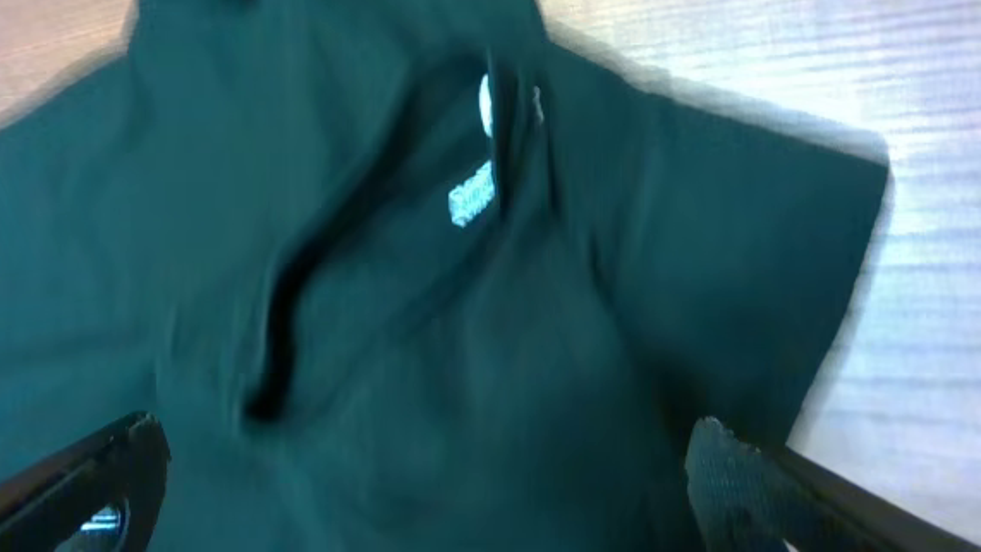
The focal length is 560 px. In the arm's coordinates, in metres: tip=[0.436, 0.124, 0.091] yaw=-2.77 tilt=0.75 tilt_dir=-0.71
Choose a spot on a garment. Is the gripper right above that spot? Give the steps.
Garment: pixel (184, 253)
Where the gripper would land: (544, 406)
Gap right in the picture ≈ -0.169 m
Gap up in the picture ≈ 0.063 m
Picture right, in the arm's axes = (cos(yaw), sin(yaw)) = (cos(-2.77), sin(-2.77)) = (-0.932, -0.363)
Picture up, in the arm's axes = (-sin(yaw), cos(yaw)) = (0.363, -0.932)
Move = gap right × picture right + gap up × picture up = -0.169 × (-0.932, -0.363) + 0.063 × (0.363, -0.932) = (0.180, 0.003) m
Target = tip + move = (0.436, 0.124) + (0.180, 0.003) = (0.616, 0.127) m
Distance to move = √(0.180² + 0.003²) = 0.180 m
Lined up (within 0.02 m)? 0.180 ≥ 0.02, so no
